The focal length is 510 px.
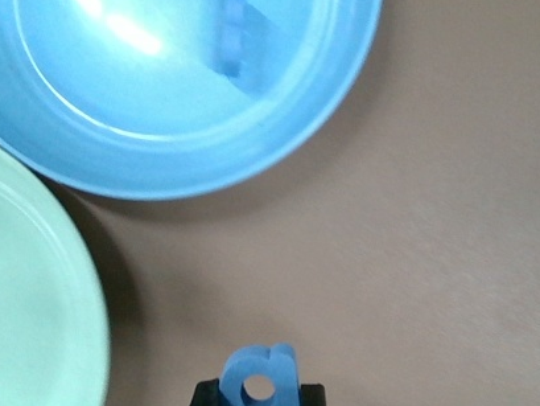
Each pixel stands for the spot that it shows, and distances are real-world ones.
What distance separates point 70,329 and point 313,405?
5.41 inches

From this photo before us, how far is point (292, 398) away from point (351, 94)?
15.1cm

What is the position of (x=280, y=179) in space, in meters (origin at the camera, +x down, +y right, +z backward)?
(-0.011, 0.005, -0.244)

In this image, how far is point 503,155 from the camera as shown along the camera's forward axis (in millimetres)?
240

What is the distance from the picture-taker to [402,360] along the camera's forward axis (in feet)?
0.779

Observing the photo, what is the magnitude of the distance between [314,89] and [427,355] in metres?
0.135

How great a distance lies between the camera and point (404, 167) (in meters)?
0.242

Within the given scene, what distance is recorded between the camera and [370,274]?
0.787 feet

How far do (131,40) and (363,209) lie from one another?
0.440 ft

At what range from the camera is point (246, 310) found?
0.242 m

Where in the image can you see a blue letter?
[258,398]

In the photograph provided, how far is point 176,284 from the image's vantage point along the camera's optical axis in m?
0.243

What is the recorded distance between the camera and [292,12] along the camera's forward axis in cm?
24.1

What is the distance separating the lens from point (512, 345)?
0.236 metres

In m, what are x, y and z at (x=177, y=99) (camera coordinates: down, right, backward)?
(-0.048, -0.043, -0.241)
